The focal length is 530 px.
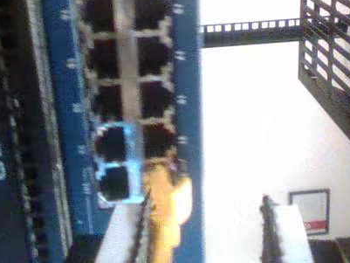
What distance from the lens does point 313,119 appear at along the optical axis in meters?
3.800

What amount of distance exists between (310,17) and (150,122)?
17.47 inches

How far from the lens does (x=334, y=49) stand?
50.3 centimetres

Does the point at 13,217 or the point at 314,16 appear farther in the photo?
the point at 314,16

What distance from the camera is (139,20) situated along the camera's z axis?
0.511 feet

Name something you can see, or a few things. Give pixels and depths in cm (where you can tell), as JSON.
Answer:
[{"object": "switch", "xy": [114, 41], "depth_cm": 15.8}, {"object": "cable", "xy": [164, 229]}]

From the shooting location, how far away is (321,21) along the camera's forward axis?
0.533 m

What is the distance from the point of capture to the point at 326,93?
540 mm

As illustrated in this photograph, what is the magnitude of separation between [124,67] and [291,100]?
3.551 metres

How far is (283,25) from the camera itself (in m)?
0.957

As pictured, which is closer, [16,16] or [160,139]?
[16,16]

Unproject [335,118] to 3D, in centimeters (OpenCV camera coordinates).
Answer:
(15.8, -1.3, 51.5)

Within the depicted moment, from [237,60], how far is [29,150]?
3163mm

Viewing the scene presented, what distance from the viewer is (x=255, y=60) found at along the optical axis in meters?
3.287

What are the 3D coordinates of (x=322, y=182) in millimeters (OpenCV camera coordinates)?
(1147, 395, 4106)

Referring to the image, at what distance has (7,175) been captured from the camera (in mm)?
161

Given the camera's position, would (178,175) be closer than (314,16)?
Yes

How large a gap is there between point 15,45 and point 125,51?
3.1 centimetres
